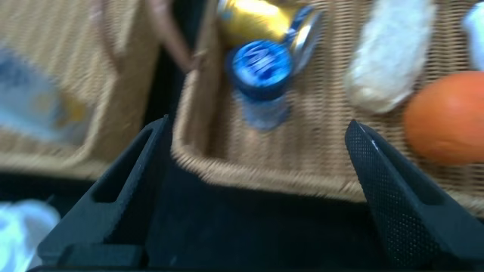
the orange vs the pale lumpy roll nearer ... the orange
nearer the camera, the gold can at column 286, row 23 or the small blue can at column 259, row 61 ... the small blue can
est. distance the gold can at column 286, row 23 to the orange at column 444, row 110 ... 141 millimeters
the small blue can at column 259, row 61 grasp width ... 44 millimeters
